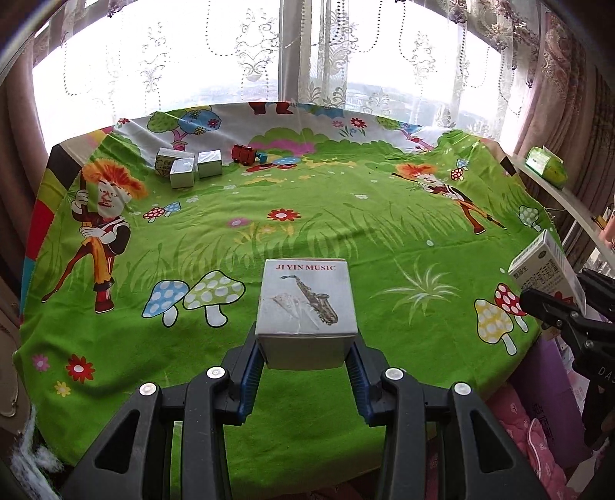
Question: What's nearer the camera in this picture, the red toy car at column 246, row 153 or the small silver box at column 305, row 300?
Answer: small silver box

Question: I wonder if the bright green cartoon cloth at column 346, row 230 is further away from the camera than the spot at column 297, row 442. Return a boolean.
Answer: true

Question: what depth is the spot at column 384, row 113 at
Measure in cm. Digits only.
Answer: 56.5

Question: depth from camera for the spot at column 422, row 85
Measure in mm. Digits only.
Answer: 496

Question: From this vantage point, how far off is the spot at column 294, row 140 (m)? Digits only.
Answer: 0.489

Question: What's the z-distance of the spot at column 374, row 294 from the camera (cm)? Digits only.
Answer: 21.2

